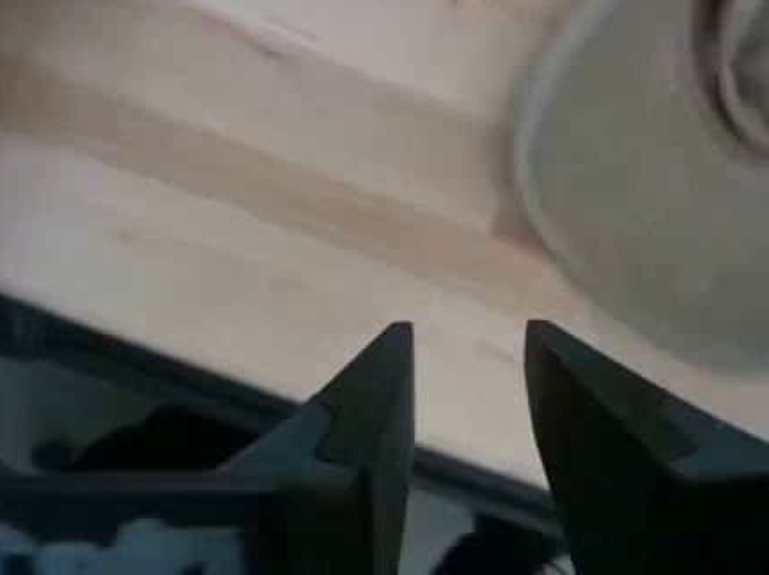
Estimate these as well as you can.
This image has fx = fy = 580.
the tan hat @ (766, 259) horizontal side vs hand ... right
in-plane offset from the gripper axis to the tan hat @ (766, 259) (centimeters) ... 13 to the right, 3 down
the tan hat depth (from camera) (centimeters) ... 24
